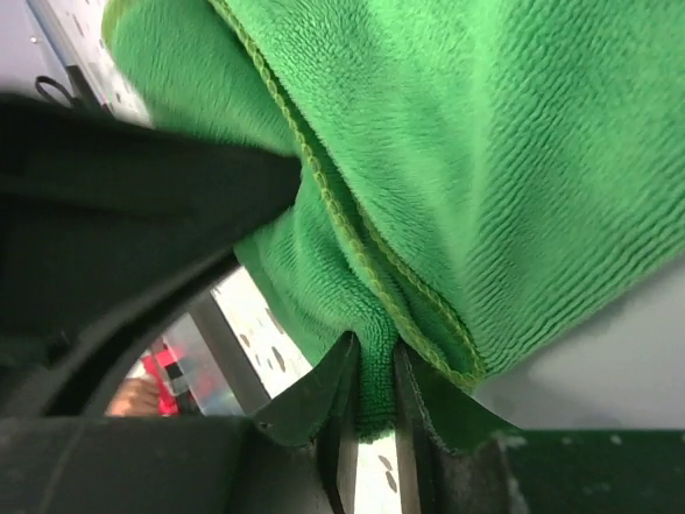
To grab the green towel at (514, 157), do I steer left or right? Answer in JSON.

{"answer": "right"}

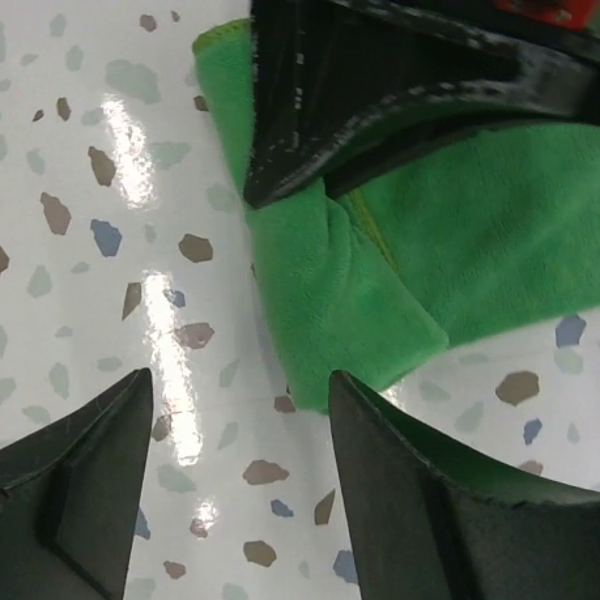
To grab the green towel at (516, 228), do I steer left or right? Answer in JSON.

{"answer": "right"}

